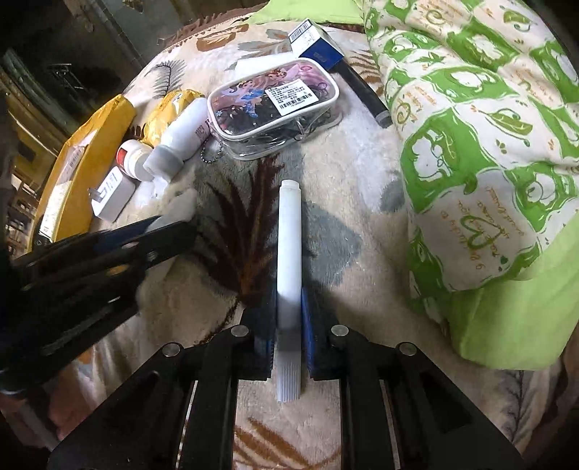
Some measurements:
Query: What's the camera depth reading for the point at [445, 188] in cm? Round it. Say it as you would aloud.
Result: Seven centimetres.
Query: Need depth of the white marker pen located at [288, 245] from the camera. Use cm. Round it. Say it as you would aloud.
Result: Twelve centimetres.
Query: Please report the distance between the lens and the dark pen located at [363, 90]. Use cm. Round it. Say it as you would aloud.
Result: Fifteen centimetres.
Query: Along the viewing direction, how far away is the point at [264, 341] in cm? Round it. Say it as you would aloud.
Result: Eight centimetres.
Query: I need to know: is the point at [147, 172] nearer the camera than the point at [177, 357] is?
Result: No.
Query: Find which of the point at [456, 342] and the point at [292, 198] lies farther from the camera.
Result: The point at [292, 198].
